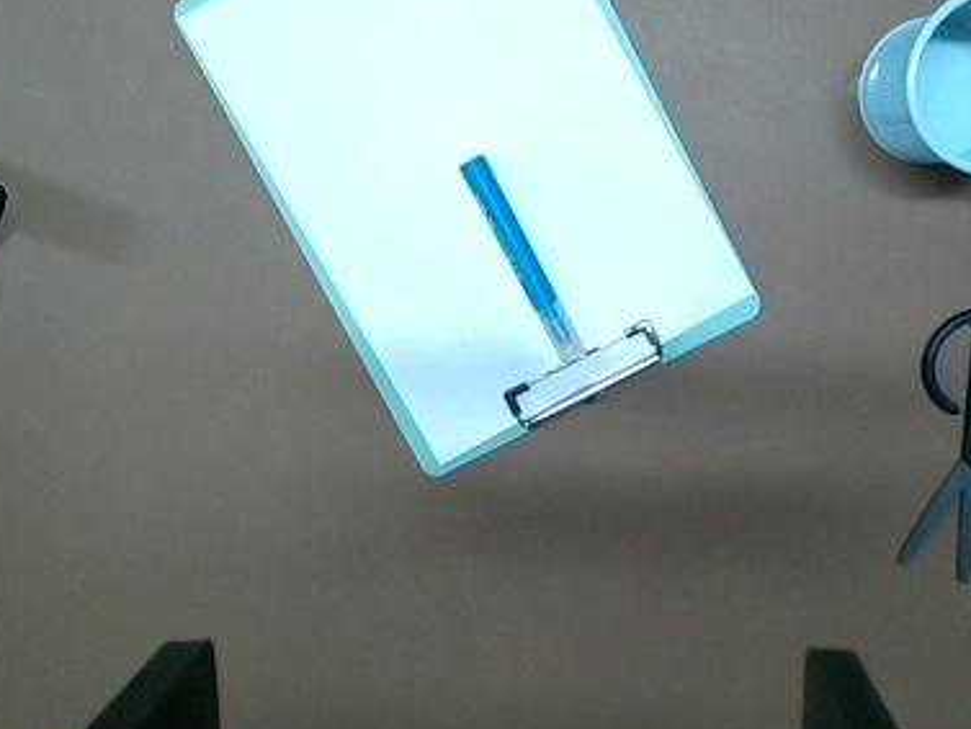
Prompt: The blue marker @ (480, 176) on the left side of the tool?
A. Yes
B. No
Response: A

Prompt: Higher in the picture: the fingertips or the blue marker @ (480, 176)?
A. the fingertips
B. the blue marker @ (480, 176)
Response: B

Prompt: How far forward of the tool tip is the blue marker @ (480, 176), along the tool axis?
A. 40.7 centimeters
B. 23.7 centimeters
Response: A

